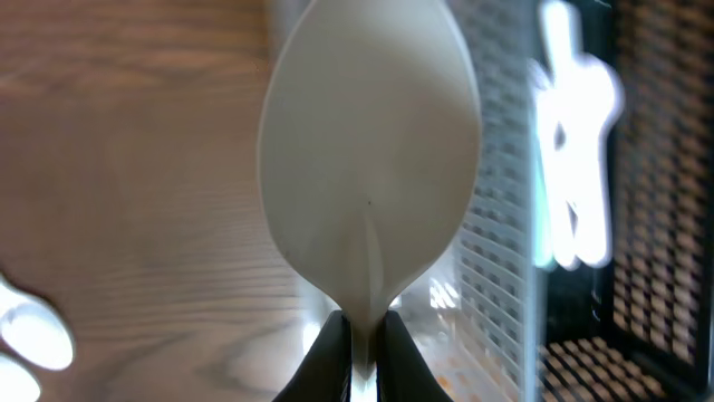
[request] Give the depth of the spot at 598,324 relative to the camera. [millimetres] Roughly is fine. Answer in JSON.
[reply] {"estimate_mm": 291}
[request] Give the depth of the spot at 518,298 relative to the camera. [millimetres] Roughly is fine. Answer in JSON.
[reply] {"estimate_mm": 202}
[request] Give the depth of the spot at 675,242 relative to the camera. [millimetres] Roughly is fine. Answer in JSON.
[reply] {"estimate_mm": 231}
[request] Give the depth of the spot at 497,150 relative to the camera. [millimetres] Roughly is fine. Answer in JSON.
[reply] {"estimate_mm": 216}
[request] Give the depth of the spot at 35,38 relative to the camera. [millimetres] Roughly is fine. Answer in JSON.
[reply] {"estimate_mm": 235}
